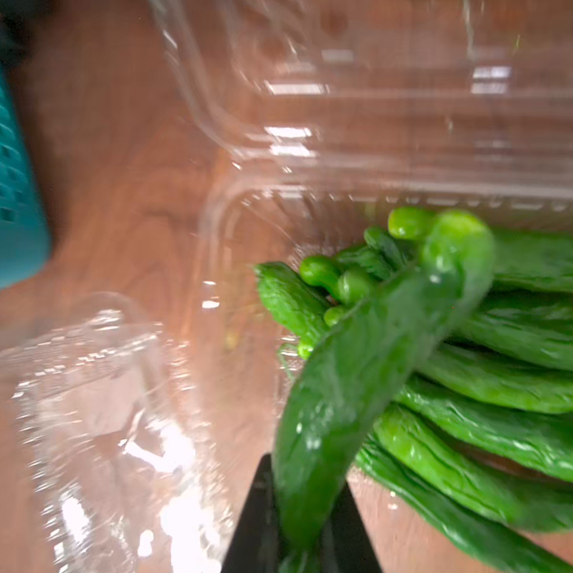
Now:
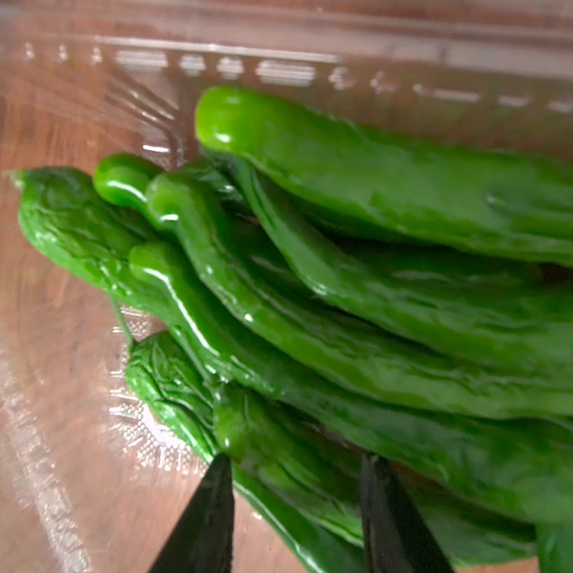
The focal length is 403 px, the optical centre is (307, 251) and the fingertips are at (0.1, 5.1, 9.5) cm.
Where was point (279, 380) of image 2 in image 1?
[418, 396]
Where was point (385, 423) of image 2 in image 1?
[492, 422]
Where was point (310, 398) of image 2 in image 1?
[441, 407]
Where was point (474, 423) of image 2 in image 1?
[549, 418]
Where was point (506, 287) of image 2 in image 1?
[558, 318]
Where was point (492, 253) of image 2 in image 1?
[550, 289]
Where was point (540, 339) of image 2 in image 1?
out of view
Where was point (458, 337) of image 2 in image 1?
[535, 349]
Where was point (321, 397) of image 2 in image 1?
[449, 405]
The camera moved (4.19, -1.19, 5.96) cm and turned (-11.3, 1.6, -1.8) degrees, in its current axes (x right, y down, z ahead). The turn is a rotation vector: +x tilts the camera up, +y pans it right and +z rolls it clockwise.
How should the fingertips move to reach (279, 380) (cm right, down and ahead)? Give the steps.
Same point in image 1: (418, 396)
Lens distortion: small
With the camera's turn undone = (418, 396) rotated by (11.3, -1.6, 1.8) degrees = (398, 313)
Shift in x = 398 − 279 = 119 px
Pixels from centre = 398 − 307 = 91 px
Depth = (focal length × move right − pixels from centre × move ahead) / shift = (403 × 4.19 − 91 × 5.96) / 119 = (1688.57 − 542.36) / 119 = 1146.21 / 119 = 9.6 cm
Right of the camera ≈ -0.7 cm
Down from the camera ≈ 2.9 cm
From the fingertips = (right, down, depth) − fingertips = (-0.7, 2.9, 9.6) − (0.1, 5.1, 9.5) = (-0.8, -2.2, 0.1) cm
Between the fingers? no
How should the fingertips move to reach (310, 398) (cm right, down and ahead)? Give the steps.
Same point in image 1: (441, 407)
Lens distortion: small
With the camera's turn undone = (441, 407) rotated by (11.3, -1.6, 1.8) degrees = (418, 324)
Shift in x = 418 − 310 = 108 px
Pixels from centre = 418 − 307 = 111 px
Depth = (focal length × move right − pixels from centre × move ahead) / shift = (403 × 4.19 − 111 × 5.96) / 108 = (1688.57 − 661.56) / 108 = 1027.01 / 108 = 9.5 cm
Right of the camera ≈ 0.1 cm
Down from the camera ≈ 3.2 cm
From the fingertips = (right, down, depth) − fingertips = (0.1, 3.2, 9.5) − (0.1, 5.1, 9.5) = (0.0, -1.9, 0.0) cm
Between the fingers? maybe
